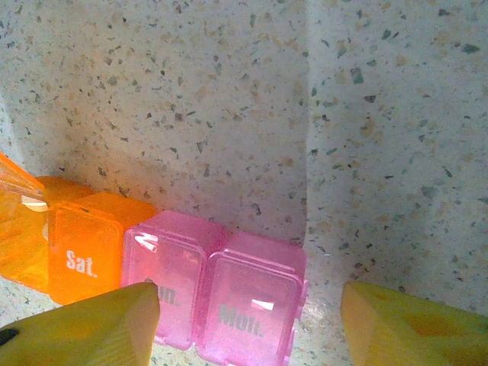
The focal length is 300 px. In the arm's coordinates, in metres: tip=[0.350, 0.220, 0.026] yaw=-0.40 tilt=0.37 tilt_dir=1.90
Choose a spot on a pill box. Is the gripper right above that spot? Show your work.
Pill box: pixel (175, 278)
Going straight down, the gripper lands at: (249, 296)
Error right in the picture: about -0.021 m
Error up in the picture: about 0.006 m
Picture right, in the arm's axes = (cos(yaw), sin(yaw)) = (cos(-0.40), sin(-0.40)) = (0.921, -0.389)
Picture up, in the arm's axes = (-sin(yaw), cos(yaw)) = (0.389, 0.921)
Move = error right * picture right + error up * picture up = -0.021 * (0.921, -0.389) + 0.006 * (0.389, 0.921) = (-0.017, 0.014) m
Goal = tip + move = (0.350, 0.220) + (-0.017, 0.014) = (0.333, 0.234) m
Distance to move = sqrt((-0.017)^2 + 0.014^2) = 0.022 m
Lined up (within 0.02 m)? 0.022 >= 0.02, so no
